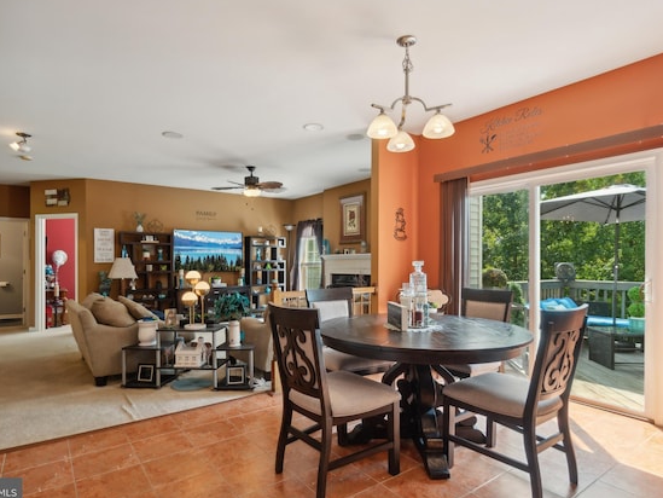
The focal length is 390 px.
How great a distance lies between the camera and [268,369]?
3.74 metres

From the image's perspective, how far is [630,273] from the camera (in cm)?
311

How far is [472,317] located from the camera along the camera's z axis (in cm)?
305

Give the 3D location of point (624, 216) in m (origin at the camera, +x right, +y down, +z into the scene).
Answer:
(2.35, -0.26, 3.16)

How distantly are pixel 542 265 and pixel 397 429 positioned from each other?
2.30 meters

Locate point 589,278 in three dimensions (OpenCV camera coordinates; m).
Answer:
(2.23, 0.26, 3.40)

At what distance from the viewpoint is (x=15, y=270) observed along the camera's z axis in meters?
8.38

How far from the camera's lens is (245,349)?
3622 millimetres

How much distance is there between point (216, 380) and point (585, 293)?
3.40 meters

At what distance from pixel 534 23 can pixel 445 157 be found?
6.24 feet

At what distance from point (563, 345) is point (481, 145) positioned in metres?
2.53

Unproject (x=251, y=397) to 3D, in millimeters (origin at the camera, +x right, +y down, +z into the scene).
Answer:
(-705, 1306, 3426)

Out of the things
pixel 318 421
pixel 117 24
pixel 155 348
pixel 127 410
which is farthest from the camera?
pixel 155 348

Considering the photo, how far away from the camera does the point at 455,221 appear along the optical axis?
4092mm

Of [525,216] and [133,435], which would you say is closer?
[133,435]

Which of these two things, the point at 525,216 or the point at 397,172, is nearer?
the point at 525,216

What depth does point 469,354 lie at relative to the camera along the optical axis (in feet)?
6.24

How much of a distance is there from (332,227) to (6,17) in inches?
225

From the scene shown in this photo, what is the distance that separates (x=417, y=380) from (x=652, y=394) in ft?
6.01

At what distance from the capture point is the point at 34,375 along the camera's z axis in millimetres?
4085

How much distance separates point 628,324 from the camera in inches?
125

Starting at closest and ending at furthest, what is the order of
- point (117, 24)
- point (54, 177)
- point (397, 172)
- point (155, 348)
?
point (117, 24), point (155, 348), point (397, 172), point (54, 177)

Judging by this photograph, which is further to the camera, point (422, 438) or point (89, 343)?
point (89, 343)
